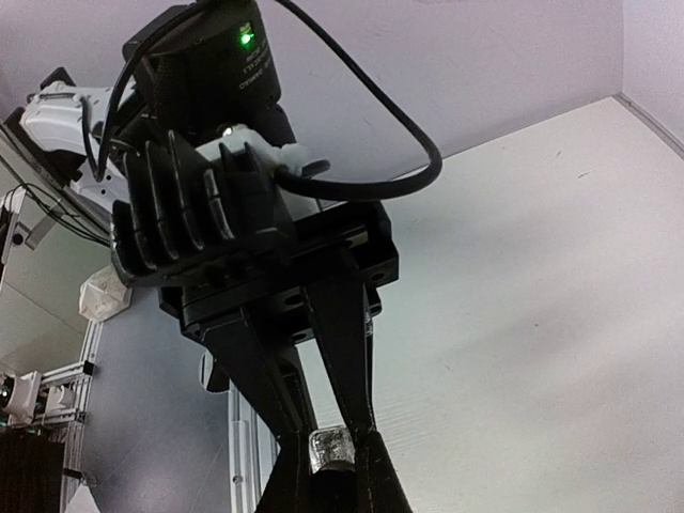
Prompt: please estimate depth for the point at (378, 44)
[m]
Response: 0.475 meters

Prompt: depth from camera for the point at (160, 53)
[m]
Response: 0.119 meters

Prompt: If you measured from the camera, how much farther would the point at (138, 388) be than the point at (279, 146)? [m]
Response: 0.416 meters

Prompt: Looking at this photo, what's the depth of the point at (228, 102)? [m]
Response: 0.144 meters

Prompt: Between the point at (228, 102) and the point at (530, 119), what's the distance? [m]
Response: 0.626 meters

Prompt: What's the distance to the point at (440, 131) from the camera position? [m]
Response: 0.596 meters

